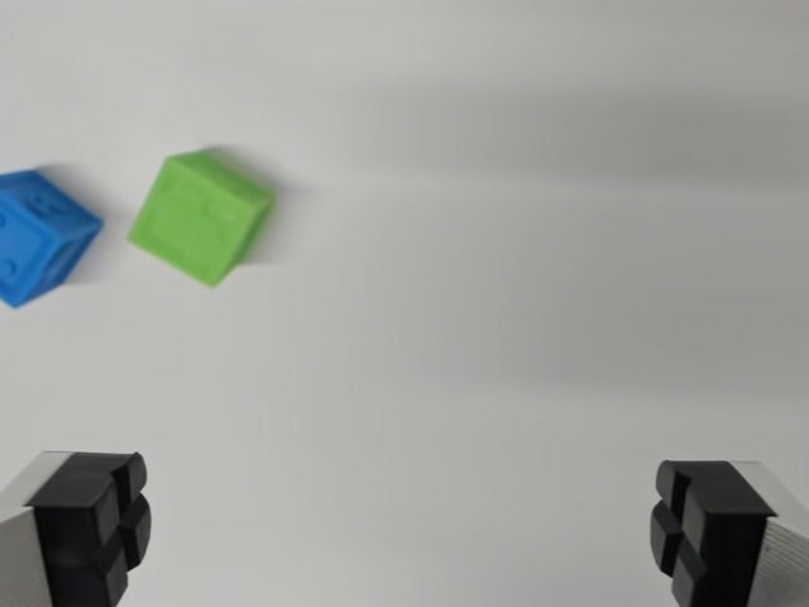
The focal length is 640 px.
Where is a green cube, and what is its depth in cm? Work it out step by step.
Position in the image: (200, 220)
Edges: (174, 264), (228, 168)
Span in the image = √((228 - 174)² + (264 - 168)²) = 110 px
Physical span ≈ 6.8 cm
Distance from the camera = focal length × physical span / span in the image = 640 × 6.8 / 110 = 39.6 cm
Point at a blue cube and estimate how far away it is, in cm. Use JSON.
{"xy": [46, 230], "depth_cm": 36.3}
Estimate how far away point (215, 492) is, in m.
0.466
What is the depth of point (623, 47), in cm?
38.4
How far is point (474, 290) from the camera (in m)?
0.425
